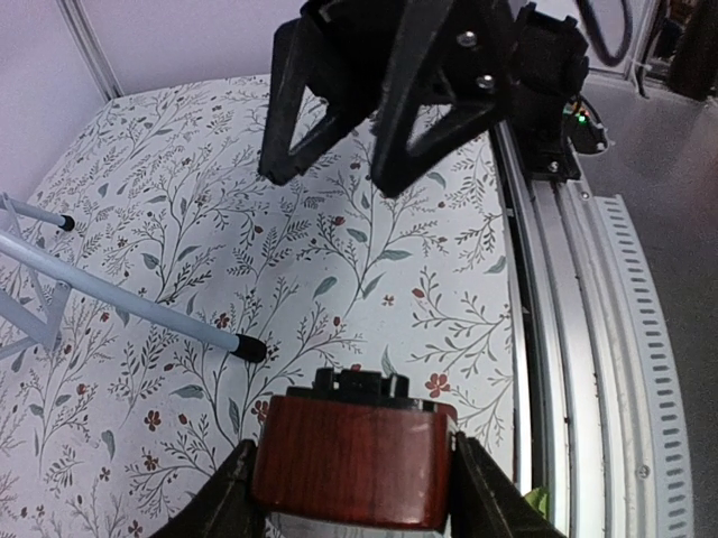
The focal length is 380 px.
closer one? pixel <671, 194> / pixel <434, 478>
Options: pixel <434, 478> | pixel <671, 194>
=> pixel <434, 478>
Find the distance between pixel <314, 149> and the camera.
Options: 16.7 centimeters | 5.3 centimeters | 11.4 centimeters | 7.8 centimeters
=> 16.7 centimeters
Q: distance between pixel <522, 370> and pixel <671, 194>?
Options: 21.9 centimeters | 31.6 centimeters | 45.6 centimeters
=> 31.6 centimeters
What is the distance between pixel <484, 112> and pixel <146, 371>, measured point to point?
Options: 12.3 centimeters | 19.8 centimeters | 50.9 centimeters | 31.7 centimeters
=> 31.7 centimeters
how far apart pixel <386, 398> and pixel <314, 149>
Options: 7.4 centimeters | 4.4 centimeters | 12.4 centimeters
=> 12.4 centimeters
